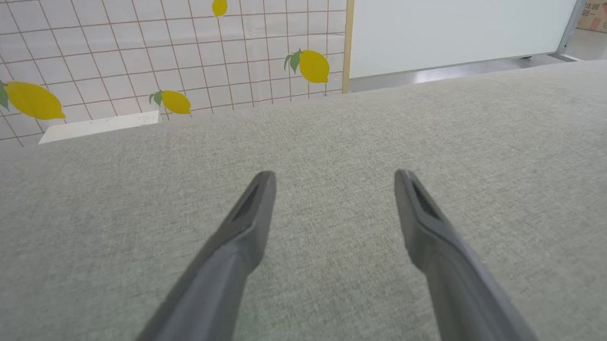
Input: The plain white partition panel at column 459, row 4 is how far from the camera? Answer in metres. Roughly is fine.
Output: 0.93 m
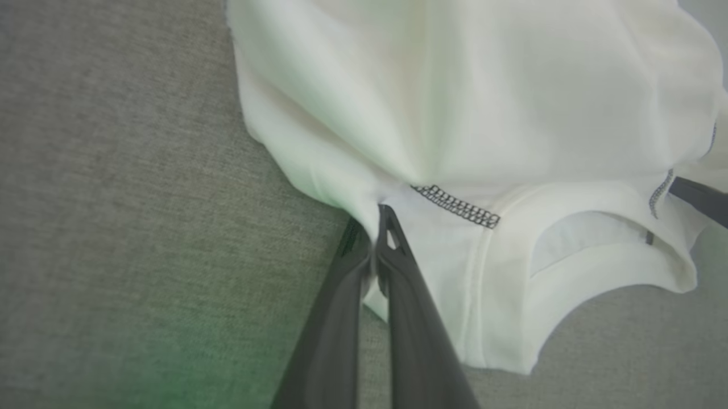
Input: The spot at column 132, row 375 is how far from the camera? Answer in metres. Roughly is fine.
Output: 0.07 m
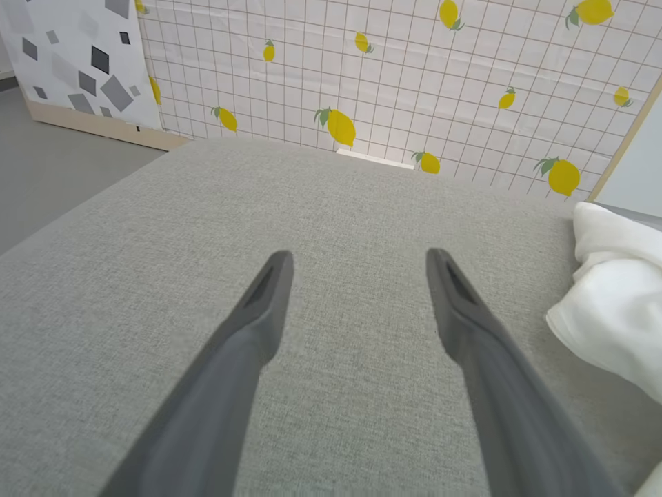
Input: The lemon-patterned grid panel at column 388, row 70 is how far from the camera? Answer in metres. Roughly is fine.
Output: 0.77 m
